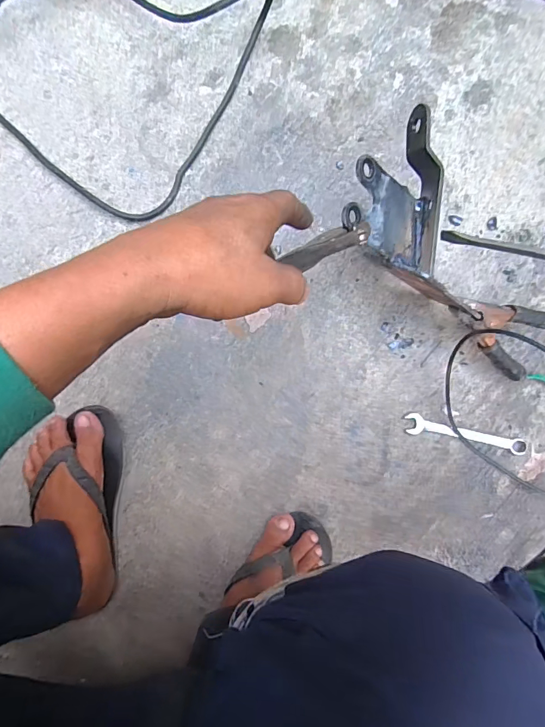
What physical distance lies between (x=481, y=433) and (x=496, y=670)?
42.1 centimetres

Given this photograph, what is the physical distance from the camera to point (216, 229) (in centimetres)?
22.2

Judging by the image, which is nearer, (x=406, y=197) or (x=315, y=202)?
(x=406, y=197)

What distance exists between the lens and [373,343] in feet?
1.82

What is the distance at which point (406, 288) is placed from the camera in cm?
55.6

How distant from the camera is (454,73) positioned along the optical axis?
1.917 feet

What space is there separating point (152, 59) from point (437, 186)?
42.7 centimetres

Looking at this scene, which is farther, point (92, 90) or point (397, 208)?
point (92, 90)

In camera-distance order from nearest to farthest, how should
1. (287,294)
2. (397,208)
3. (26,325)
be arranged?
(26,325) → (287,294) → (397,208)

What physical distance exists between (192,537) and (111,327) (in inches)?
16.20

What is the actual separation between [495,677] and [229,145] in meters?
0.59

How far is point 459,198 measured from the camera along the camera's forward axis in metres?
0.57

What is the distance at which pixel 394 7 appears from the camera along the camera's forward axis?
23.11 inches

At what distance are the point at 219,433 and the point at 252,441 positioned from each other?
4.4 centimetres

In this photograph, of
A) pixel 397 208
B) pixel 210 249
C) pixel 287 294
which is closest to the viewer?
pixel 210 249

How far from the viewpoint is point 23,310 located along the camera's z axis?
0.18 metres

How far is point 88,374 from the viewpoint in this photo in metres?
0.54

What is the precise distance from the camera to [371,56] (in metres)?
0.58

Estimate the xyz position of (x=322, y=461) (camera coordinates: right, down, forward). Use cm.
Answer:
(6.6, 12.8, 54.7)

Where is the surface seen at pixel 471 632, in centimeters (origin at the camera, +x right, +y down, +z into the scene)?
(8.7, 11.8, 18.4)

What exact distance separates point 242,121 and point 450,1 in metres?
0.34

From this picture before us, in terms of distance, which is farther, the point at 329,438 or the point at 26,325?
the point at 329,438

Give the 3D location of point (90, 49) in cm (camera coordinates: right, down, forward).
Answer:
(-24.9, -42.8, 57.0)
